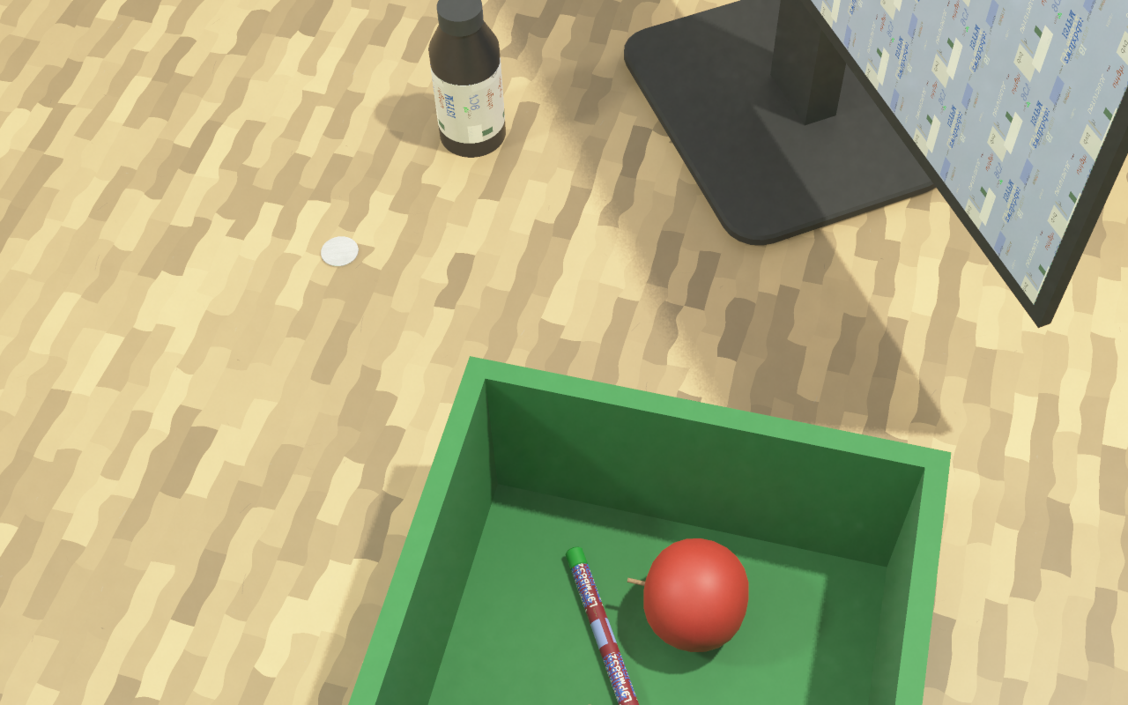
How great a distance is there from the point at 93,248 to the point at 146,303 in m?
0.065

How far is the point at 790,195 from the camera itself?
0.979 metres

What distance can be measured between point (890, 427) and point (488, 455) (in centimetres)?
25.5

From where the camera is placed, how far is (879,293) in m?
0.943

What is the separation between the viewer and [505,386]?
769 millimetres

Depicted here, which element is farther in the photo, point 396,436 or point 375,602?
point 396,436

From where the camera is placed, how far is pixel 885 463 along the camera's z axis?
0.737 metres

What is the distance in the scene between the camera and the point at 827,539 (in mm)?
819

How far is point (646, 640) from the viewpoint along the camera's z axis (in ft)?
2.642

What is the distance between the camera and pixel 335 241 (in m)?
0.975

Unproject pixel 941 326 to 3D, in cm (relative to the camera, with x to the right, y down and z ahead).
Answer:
(24.6, -1.7, 92.7)

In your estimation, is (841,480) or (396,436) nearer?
(841,480)

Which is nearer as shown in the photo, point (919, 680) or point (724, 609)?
point (919, 680)

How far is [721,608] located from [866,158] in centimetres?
38.5

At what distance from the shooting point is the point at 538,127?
103.3 centimetres

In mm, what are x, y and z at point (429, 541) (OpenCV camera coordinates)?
(-67, 95, 713)

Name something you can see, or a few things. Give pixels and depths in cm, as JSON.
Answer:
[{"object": "coin", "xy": [339, 251], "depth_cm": 96.9}]

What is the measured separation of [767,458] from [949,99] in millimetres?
227
